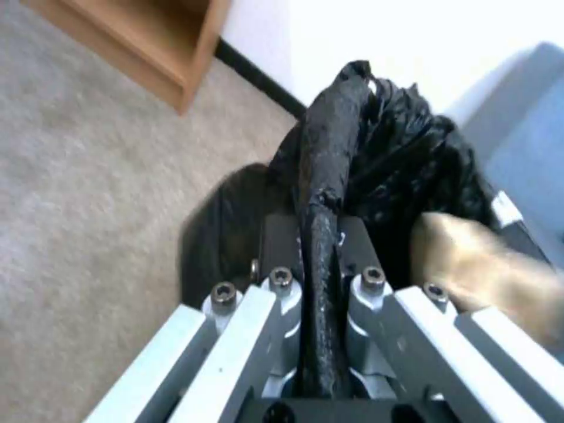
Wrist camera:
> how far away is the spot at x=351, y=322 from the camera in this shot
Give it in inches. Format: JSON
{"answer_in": 3.4}
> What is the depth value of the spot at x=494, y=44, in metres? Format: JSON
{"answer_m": 0.871}
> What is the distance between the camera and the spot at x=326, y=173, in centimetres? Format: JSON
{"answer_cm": 10.8}
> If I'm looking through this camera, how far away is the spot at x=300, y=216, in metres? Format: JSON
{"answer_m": 0.109}
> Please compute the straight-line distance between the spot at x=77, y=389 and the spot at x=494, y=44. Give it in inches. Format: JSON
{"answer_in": 46.1}
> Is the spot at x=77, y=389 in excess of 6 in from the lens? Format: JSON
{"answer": true}
